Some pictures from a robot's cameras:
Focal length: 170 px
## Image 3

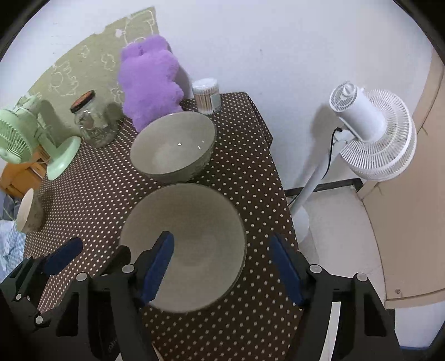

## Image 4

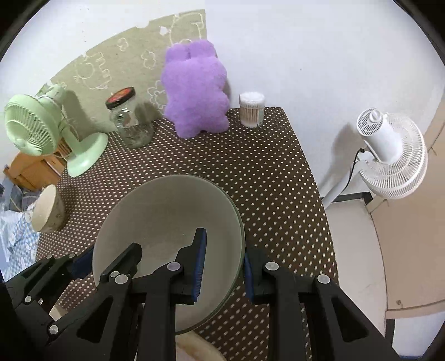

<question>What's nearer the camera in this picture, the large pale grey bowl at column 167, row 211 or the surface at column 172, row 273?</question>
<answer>surface at column 172, row 273</answer>
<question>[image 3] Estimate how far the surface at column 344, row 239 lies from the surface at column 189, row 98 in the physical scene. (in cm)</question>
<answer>107.7</answer>
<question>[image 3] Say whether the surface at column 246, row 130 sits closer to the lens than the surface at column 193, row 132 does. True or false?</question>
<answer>False</answer>
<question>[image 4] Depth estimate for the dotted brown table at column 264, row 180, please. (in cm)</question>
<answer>29.1</answer>
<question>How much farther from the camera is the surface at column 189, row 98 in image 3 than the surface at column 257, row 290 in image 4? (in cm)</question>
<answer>34.0</answer>
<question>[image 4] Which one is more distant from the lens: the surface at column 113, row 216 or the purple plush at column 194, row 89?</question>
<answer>purple plush at column 194, row 89</answer>
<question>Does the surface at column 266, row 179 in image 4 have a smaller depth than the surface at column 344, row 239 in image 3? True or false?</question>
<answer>True</answer>
